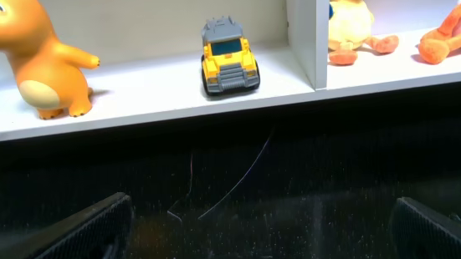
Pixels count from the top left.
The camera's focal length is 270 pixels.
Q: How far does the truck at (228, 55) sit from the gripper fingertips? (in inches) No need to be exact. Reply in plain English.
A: The straight-line distance between the gripper tips and the truck at (228, 55) is 9 inches.
